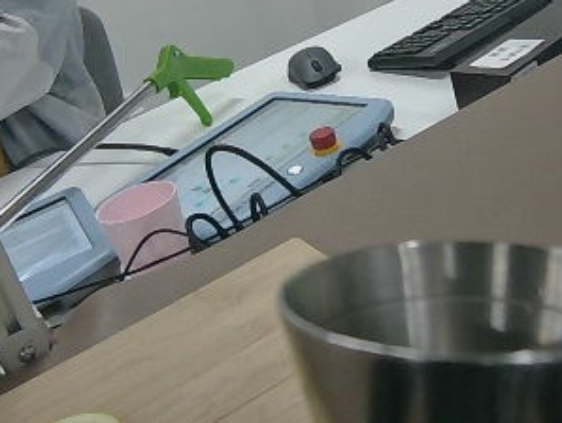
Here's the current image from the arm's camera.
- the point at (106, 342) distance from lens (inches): 21.9
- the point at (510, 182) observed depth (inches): 23.9
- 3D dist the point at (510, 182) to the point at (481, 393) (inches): 20.0
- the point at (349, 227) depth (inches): 24.4
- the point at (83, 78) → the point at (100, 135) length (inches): 12.4
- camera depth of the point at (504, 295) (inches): 6.6
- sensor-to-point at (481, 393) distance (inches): 4.7
